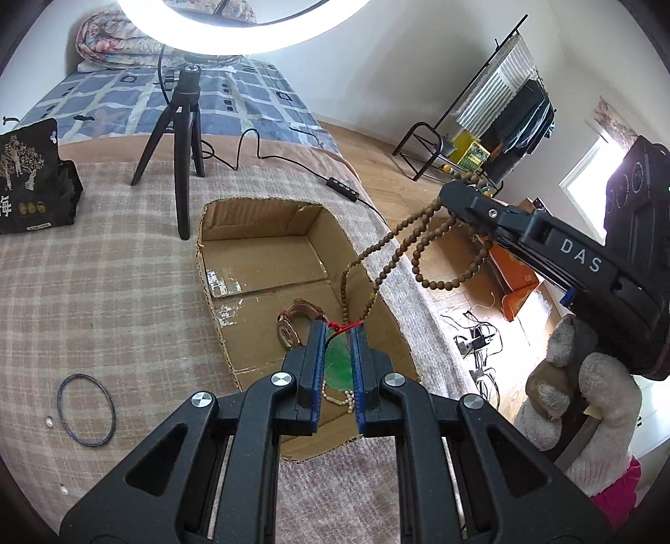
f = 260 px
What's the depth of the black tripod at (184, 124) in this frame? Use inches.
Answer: 8.5
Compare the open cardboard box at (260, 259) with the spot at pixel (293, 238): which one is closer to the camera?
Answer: open cardboard box at (260, 259)
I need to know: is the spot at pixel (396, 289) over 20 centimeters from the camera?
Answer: Yes.
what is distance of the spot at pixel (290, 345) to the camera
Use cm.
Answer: 25.3
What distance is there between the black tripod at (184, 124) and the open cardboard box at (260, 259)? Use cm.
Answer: 18.7
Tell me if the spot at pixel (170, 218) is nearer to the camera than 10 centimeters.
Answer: No.
